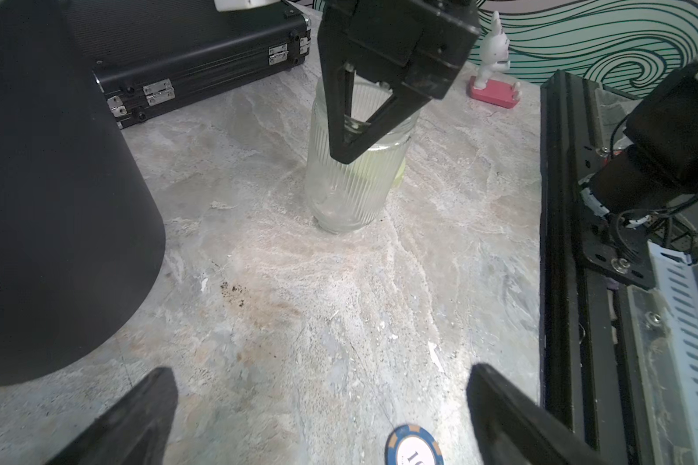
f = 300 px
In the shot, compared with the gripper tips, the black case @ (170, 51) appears higher.
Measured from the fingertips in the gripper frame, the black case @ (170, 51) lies 18.0cm left, 8.5cm up and 33.1cm forward.
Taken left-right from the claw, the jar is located 2.3cm right.
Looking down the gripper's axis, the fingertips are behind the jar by 16.7cm.
